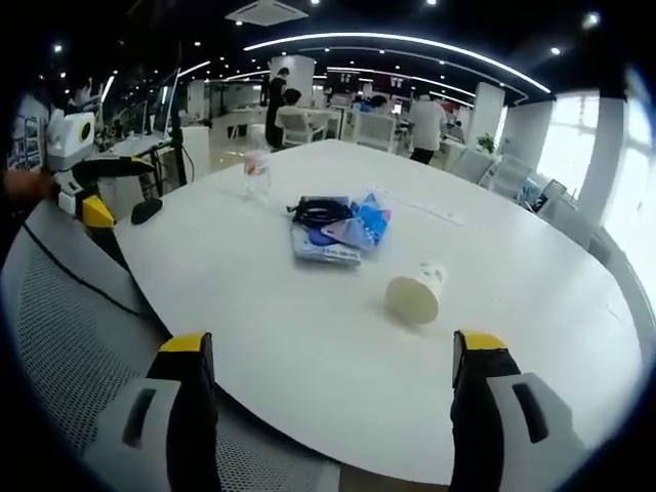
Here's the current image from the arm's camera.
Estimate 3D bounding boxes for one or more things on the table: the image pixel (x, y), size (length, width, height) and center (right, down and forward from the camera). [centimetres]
white paper cup: [414, 299]; [7.2, 6.7, 6.3]; [11.4, 6.1, 27.0] cm

